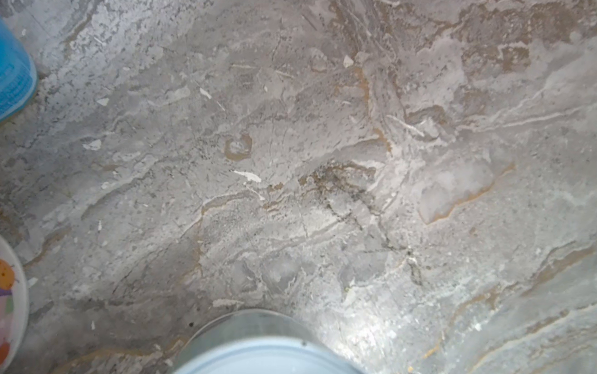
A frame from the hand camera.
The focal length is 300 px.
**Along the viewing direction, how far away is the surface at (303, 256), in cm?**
14.1 cm, roughly.

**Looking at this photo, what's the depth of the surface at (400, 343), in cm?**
I'd say 14.4 cm.

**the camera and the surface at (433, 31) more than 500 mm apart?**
no

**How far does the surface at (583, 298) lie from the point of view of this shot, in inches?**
I'd say 7.0 in.

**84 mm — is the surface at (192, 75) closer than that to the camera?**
no

